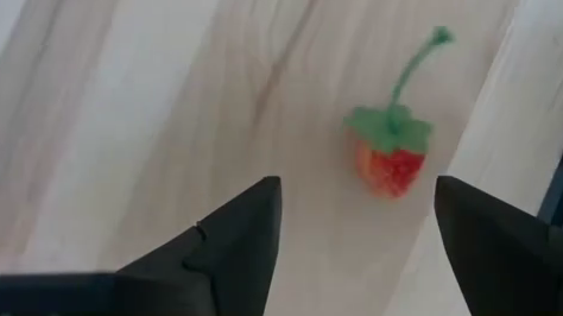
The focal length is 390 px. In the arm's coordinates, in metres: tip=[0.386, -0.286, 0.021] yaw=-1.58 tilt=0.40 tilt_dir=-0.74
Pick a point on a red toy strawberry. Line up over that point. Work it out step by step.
Red toy strawberry: at (391, 133)
Where the gripper would land: (341, 183)
Error right in the picture ≈ 0.017 m
Error up in the picture ≈ 0.017 m
Picture right, in the arm's axes = (cos(yaw), sin(yaw)) = (cos(-1.58), sin(-1.58)) = (-0.009, -1.000)
Picture up, in the arm's axes = (-sin(yaw), cos(yaw)) = (1.000, -0.009)
Move = error right × picture right + error up × picture up = 0.017 × (-0.009, -1.000) + 0.017 × (1.000, -0.009) = (0.017, -0.017) m
New position = tip + move = (0.386, -0.286) + (0.017, -0.017) = (0.403, -0.303) m
Distance to move = √(0.017² + (-0.017)²) = 0.024 m
Lined up before moving (within 0.02 m)? 0.024 ≥ 0.02, so no
